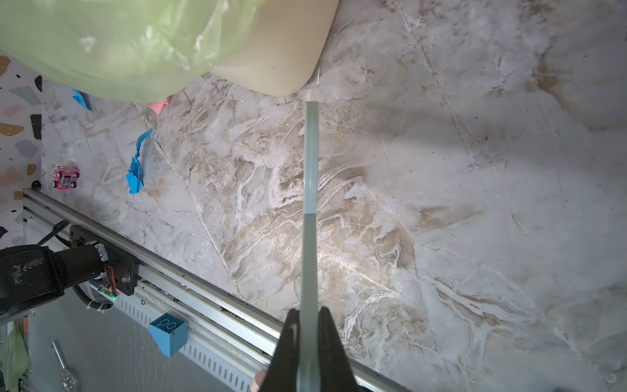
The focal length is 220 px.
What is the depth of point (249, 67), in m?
0.184
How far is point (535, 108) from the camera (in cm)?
19.9
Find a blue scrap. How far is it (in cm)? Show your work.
Pixel: (136, 174)
Edge pixels: (133, 194), (141, 135)
Size in the image = √((141 − 133)² + (194 − 135)²) = 60 px
True size ≈ 10.2 cm
Depth = focal length × true size / size in the image = 220 × 10.2 / 60 = 37.4 cm
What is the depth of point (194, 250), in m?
0.358
